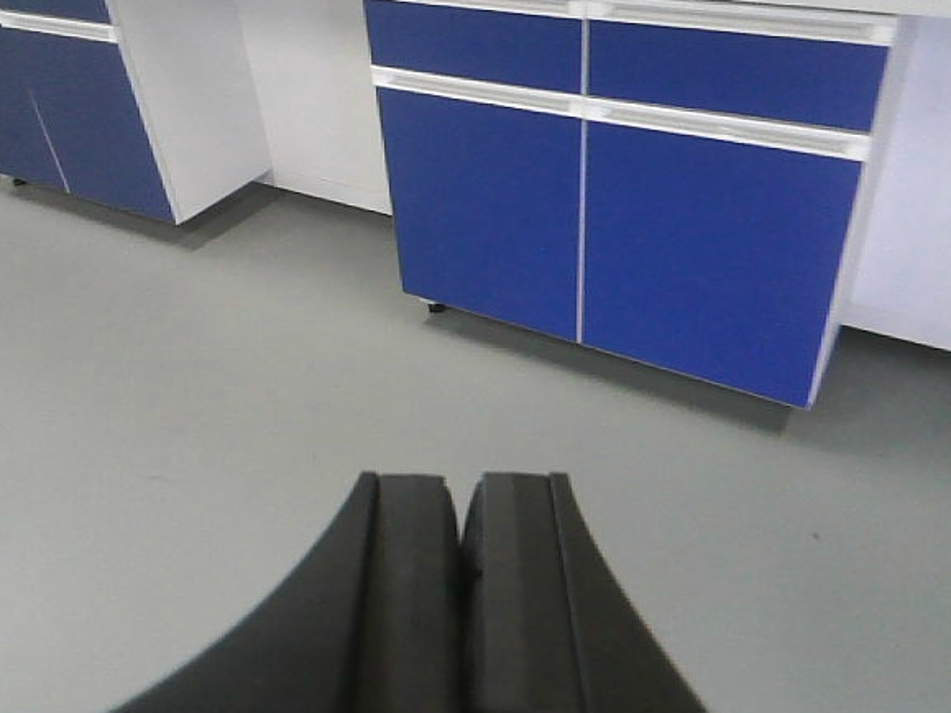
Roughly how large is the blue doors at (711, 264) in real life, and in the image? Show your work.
True size ≈ 36.4 cm
Endpoints: (585, 243), (833, 285)
Size in the image = √((833 - 585)² + (285 - 243)²) = 252 px
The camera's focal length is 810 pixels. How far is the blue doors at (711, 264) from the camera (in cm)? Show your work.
Distance = focal length · true size / size in the image = 810 · 36.4 / 252 = 117.0 cm
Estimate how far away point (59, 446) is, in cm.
144.6
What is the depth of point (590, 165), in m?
1.209
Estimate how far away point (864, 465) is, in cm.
129.1
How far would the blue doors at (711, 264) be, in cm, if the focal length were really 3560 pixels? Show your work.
Distance = focal length · true size / size in the image = 3560 · 36.4 / 252 = 514.2 cm
